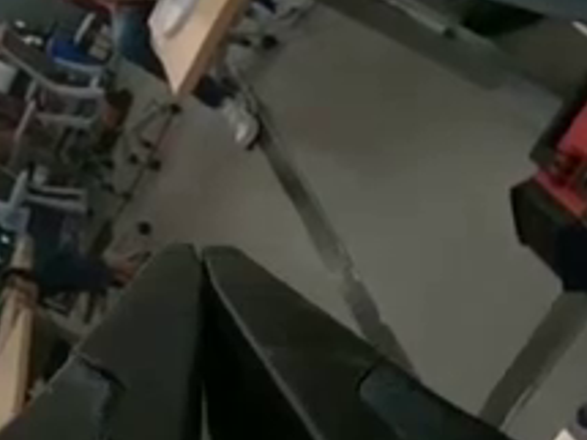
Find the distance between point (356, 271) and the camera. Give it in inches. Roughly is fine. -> It's roughly 98 in from the lens.
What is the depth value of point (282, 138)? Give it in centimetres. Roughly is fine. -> The camera is 336 cm from point (282, 138).
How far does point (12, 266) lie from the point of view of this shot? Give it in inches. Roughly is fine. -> It's roughly 121 in from the lens.
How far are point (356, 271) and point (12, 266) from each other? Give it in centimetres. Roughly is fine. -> They're about 131 cm apart.
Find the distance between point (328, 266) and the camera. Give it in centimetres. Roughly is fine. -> Point (328, 266) sits about 263 cm away.
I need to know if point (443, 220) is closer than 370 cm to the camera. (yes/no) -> yes
